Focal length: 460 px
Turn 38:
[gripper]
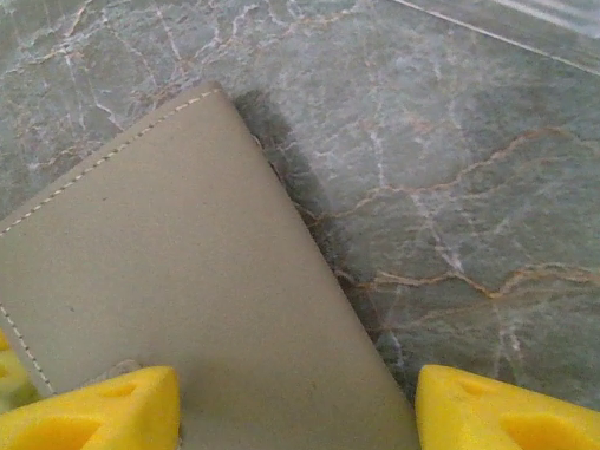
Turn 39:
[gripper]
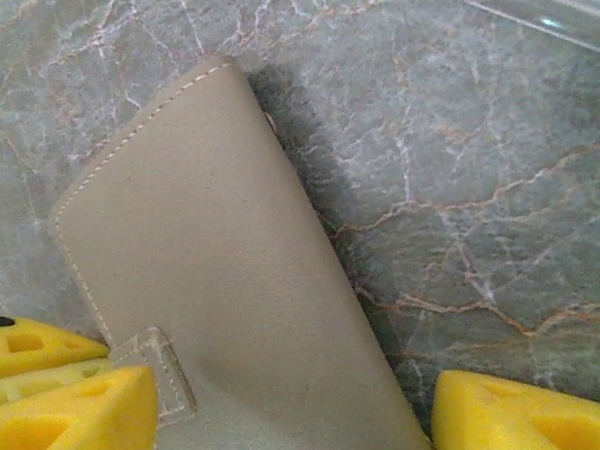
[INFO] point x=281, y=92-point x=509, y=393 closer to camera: Point x=509, y=393
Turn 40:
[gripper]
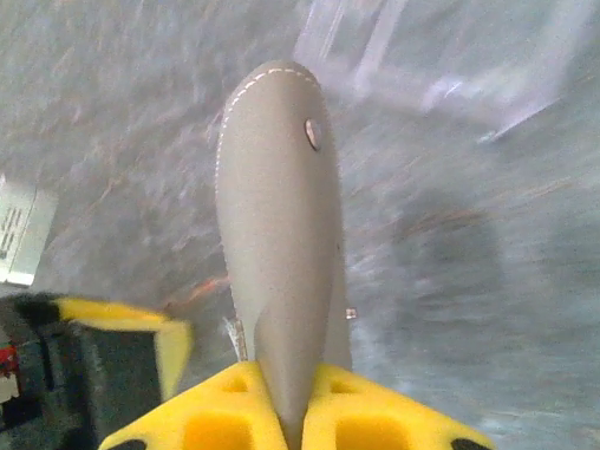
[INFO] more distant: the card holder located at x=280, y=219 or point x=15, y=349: Point x=15, y=349
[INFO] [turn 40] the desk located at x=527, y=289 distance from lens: 17.6 centimetres
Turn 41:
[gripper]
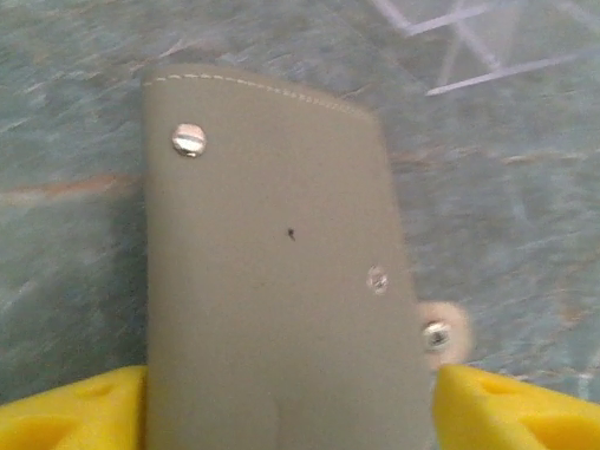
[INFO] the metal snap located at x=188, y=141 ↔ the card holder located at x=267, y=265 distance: 3.3 centimetres
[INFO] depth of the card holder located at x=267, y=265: 10.5 centimetres
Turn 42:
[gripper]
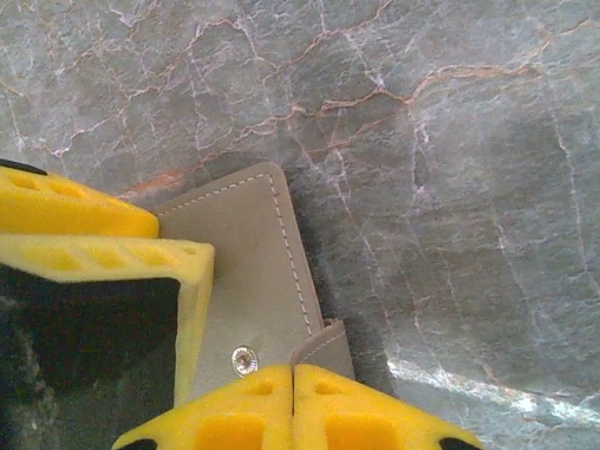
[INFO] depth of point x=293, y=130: 13.6 centimetres
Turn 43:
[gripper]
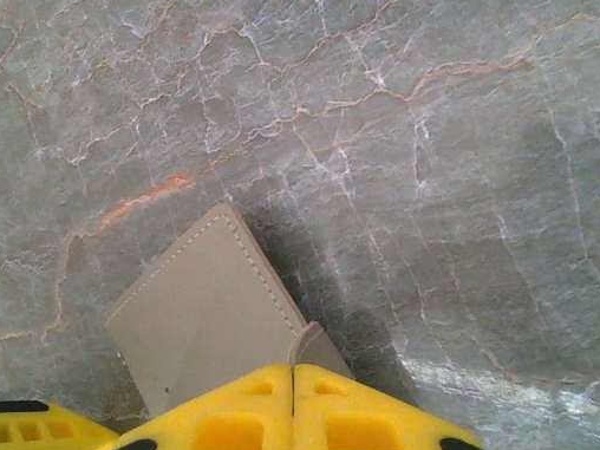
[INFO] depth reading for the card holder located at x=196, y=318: 14.5 centimetres
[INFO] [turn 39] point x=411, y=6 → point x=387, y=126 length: 2.2 centimetres
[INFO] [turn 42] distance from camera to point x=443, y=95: 11.6 centimetres
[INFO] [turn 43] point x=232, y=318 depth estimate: 13.6 centimetres
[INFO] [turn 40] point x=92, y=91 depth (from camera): 32.3 centimetres
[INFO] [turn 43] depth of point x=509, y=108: 11.2 centimetres
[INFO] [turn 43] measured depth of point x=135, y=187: 17.8 centimetres
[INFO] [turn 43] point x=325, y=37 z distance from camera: 13.3 centimetres
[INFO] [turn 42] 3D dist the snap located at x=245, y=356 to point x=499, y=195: 8.3 centimetres
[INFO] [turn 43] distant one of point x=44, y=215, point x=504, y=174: Point x=44, y=215
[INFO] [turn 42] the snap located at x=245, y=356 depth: 13.7 centimetres
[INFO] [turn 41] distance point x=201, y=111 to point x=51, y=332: 6.8 centimetres
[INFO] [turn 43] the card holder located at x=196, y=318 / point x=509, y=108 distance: 10.7 centimetres
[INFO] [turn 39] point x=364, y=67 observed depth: 8.9 centimetres
